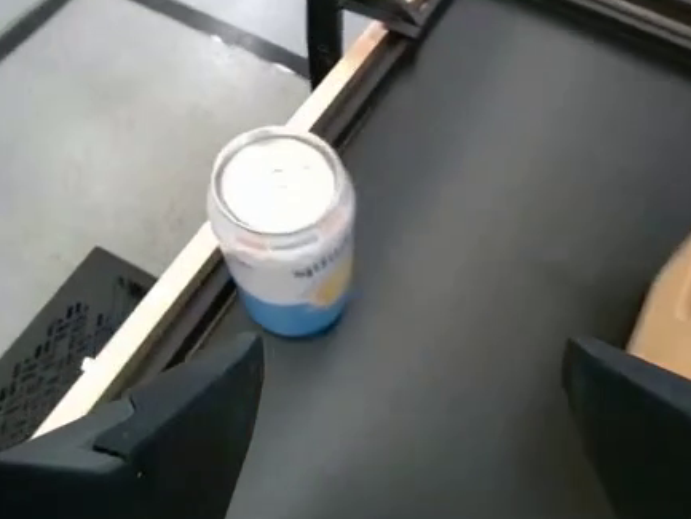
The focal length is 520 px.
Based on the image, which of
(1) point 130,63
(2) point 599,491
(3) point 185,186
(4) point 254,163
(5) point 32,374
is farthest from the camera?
(1) point 130,63

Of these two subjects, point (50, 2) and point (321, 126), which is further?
point (50, 2)

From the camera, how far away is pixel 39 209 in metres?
1.325

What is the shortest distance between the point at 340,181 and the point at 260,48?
1.492 meters

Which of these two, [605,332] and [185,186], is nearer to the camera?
[605,332]

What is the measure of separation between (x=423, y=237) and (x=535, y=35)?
22.5 cm

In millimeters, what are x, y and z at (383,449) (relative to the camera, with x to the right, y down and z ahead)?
(22, 108, 290)

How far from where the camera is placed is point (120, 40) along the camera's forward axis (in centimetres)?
159.0

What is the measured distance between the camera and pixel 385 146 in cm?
38.4

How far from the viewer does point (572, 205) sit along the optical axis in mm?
364

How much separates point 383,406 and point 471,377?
56 millimetres

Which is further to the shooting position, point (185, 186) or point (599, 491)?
point (185, 186)

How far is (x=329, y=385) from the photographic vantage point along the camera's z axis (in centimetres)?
30.6

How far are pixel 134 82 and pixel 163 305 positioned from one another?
140.3 centimetres

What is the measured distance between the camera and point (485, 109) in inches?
15.81

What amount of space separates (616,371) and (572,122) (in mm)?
362

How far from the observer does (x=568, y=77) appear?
1.372 feet

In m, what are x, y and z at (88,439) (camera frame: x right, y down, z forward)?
(-0.031, 0.022, 0.063)

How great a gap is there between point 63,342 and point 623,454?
1.934 ft

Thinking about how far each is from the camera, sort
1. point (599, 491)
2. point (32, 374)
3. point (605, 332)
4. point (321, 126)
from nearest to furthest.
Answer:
point (599, 491), point (605, 332), point (321, 126), point (32, 374)

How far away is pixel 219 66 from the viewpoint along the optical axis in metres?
1.543

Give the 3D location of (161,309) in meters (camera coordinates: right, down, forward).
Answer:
(-0.110, 0.030, 0.314)

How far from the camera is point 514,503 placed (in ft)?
0.910
